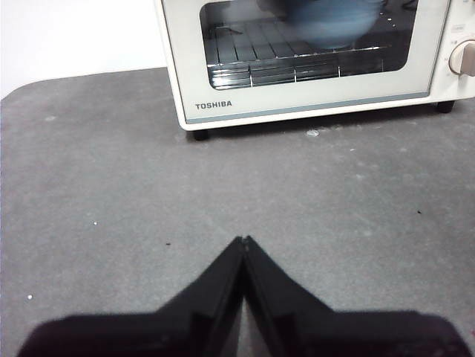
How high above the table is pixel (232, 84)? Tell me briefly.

Relative to the table, the height of pixel (232, 84) is 7.2 centimetres.

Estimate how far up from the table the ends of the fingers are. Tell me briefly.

To bring its tips level with the table, the hand must descend 11.1 centimetres.

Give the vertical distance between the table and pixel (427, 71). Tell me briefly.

Relative to the table, the height of pixel (427, 71) is 6.4 centimetres.

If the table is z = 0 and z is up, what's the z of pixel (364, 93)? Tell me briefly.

Measured up from the table, pixel (364, 93) is at 4.4 centimetres.

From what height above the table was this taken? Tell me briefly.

The camera is 20.7 centimetres above the table.

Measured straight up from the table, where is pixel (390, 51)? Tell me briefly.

Relative to the table, the height of pixel (390, 51) is 8.9 centimetres.

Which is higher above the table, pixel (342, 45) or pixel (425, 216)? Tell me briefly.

Of pixel (342, 45) and pixel (425, 216), pixel (342, 45) is higher.

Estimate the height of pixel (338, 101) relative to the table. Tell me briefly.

Measured up from the table, pixel (338, 101) is at 3.8 centimetres.

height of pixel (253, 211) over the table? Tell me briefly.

Pixel (253, 211) is 0.0 centimetres above the table.

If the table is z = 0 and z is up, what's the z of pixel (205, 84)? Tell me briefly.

Pixel (205, 84) is 7.6 centimetres above the table.

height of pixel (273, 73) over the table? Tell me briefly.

Measured up from the table, pixel (273, 73) is at 7.8 centimetres.

